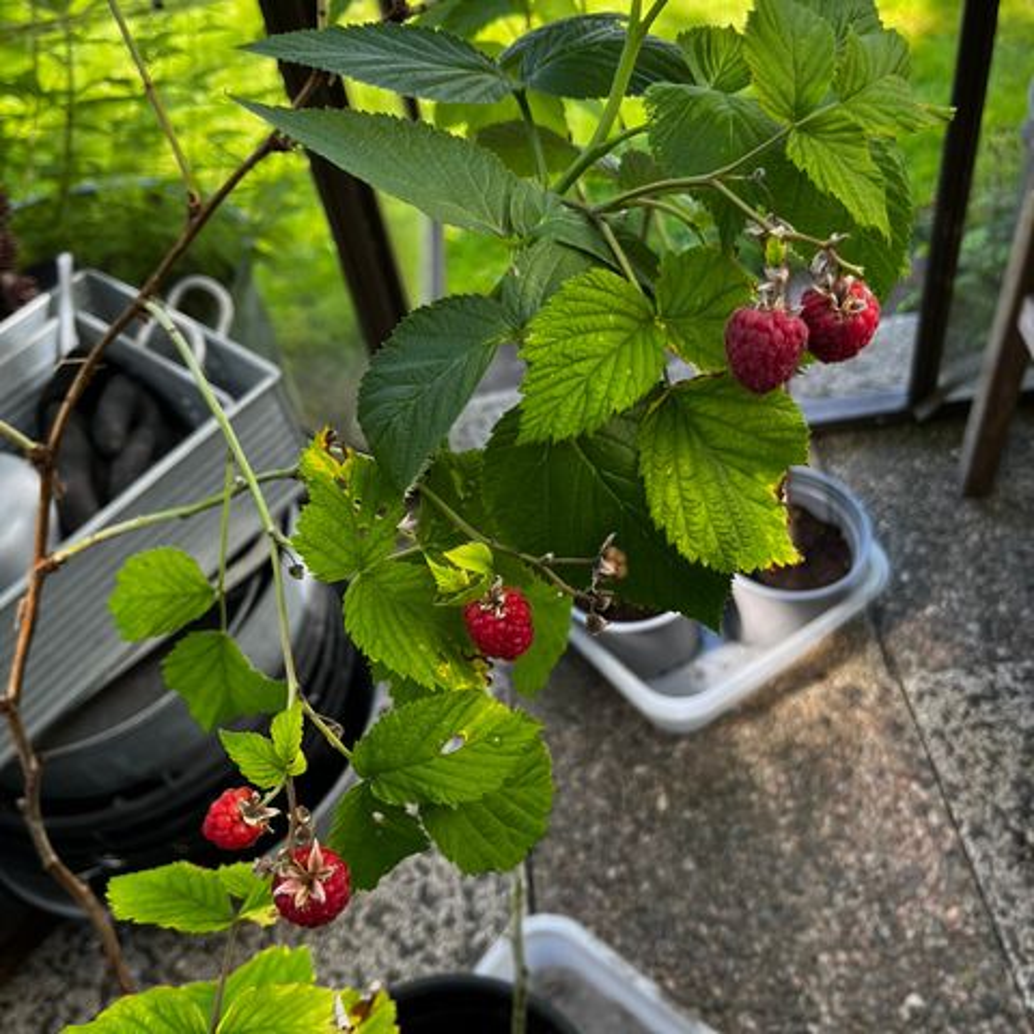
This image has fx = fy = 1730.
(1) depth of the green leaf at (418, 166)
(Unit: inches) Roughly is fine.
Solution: about 19in
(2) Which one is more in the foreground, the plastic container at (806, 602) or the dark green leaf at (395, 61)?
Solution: the dark green leaf
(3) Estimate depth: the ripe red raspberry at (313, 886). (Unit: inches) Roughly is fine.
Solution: about 18in
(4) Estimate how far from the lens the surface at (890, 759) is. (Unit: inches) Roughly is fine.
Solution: about 39in
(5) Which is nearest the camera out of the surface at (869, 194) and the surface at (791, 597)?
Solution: the surface at (869, 194)
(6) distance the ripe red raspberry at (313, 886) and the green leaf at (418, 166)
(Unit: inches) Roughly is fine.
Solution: about 8in
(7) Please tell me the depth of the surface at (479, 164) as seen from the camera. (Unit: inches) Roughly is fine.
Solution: about 20in
